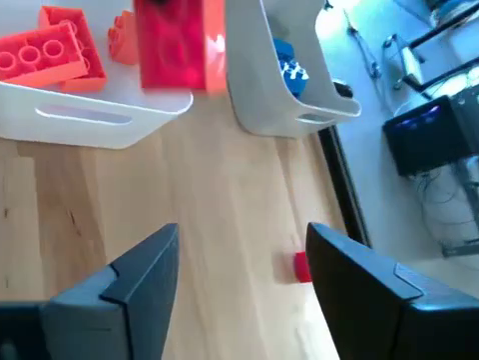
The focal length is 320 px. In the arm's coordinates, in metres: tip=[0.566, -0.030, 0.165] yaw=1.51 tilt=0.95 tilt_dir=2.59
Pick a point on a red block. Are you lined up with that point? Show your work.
Red block: at (33, 59)
Going straight down, the gripper lands at: (105, 284)
Error right in the image ≈ -0.081 m
Error up in the image ≈ 0.137 m
Image right, in the arm's axes = (cos(yaw), sin(yaw)) = (cos(1.51), sin(1.51)) = (0.061, 0.998)
Image up, in the arm's axes = (-sin(yaw), cos(yaw)) = (-0.998, 0.061)
Move = error right · image right + error up · image up = -0.081 · (0.061, 0.998) + 0.137 · (-0.998, 0.061) = (-0.142, -0.072) m
Goal = tip + move = (0.566, -0.030) + (-0.142, -0.072) = (0.424, -0.102) m
Length of the move = √((-0.142)² + (-0.072)²) = 0.159 m
Lined up (within 0.02 m)? 0.159 ≥ 0.02, so no
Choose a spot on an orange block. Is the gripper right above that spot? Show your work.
Orange block: at (122, 33)
Going straight down, the gripper lands at: (105, 284)
Error right in the image ≈ -0.026 m (measured parallel to the ground, though from here the point appears right of the landing spot)
Error up in the image ≈ 0.201 m
Image right, in the arm's axes = (cos(yaw), sin(yaw)) = (cos(1.51), sin(1.51)) = (0.061, 0.998)
Image up, in the arm's axes = (-sin(yaw), cos(yaw)) = (-0.998, 0.061)
Move = error right · image right + error up · image up = -0.026 · (0.061, 0.998) + 0.201 · (-0.998, 0.061) = (-0.202, -0.014) m
Goal = tip + move = (0.566, -0.030) + (-0.202, -0.014) = (0.364, -0.044) m
Length of the move = √((-0.202)² + (-0.014)²) = 0.202 m
Lined up (within 0.02 m)? 0.202 ≥ 0.02, so no
